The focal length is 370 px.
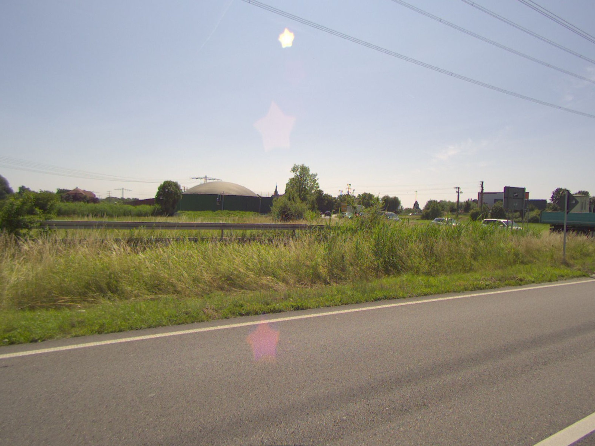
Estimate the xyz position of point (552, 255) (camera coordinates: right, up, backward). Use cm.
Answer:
(929, -116, -1370)

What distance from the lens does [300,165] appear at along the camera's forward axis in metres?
74.6

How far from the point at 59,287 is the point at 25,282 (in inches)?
20.4

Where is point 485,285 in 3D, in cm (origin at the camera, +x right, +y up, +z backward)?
(465, -150, -922)

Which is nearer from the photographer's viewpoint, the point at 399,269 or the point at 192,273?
the point at 192,273

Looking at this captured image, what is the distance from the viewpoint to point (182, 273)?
8.07 metres

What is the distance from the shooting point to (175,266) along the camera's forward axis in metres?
8.20

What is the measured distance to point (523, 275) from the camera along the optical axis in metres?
10.8

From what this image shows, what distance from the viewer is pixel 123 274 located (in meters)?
7.24

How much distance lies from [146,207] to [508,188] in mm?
63384

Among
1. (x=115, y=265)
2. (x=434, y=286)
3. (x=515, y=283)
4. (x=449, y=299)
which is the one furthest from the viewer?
(x=515, y=283)

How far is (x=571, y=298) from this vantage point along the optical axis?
314 inches

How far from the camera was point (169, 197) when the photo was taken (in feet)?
255

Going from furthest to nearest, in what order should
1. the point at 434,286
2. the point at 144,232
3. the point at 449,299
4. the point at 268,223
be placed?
the point at 268,223, the point at 144,232, the point at 434,286, the point at 449,299

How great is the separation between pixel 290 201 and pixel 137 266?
46.2 metres

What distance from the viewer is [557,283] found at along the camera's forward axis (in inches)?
395

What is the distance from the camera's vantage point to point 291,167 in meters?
75.4

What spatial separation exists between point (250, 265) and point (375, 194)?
678 inches

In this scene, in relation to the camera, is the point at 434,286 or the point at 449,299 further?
the point at 434,286

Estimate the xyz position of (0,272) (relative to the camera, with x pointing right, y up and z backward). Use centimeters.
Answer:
(-522, -84, -624)

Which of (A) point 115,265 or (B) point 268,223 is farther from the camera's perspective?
(B) point 268,223

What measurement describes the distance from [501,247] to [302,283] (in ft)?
29.9

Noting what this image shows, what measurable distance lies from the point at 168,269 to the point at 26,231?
29.0 ft
